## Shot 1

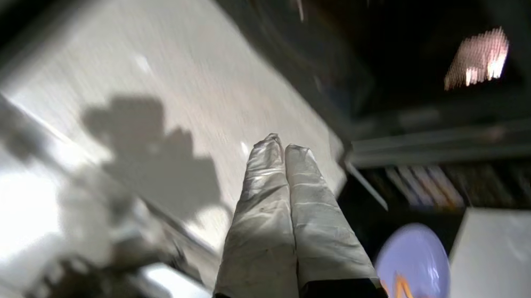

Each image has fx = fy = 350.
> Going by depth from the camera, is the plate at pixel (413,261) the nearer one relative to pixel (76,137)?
no
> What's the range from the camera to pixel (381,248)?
54.3 centimetres
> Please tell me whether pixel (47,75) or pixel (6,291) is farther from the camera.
pixel (6,291)
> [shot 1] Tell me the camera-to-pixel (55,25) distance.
34.0 centimetres
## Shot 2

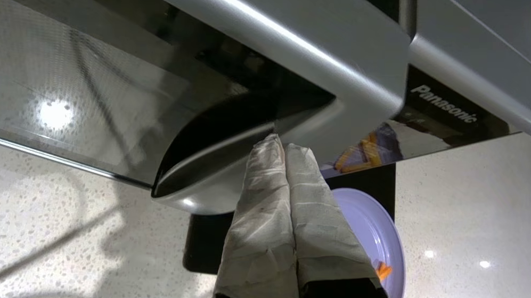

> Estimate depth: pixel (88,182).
31.3 centimetres
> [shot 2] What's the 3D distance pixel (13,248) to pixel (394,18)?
31.8 centimetres
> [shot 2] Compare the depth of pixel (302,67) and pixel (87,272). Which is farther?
pixel (87,272)
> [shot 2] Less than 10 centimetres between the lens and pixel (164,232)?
no
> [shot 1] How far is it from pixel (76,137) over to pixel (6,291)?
105.6 centimetres
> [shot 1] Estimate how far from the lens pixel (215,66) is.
42.6 centimetres
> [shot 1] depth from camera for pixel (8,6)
32.2 centimetres
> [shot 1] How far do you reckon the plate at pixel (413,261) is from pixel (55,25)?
60.2 centimetres
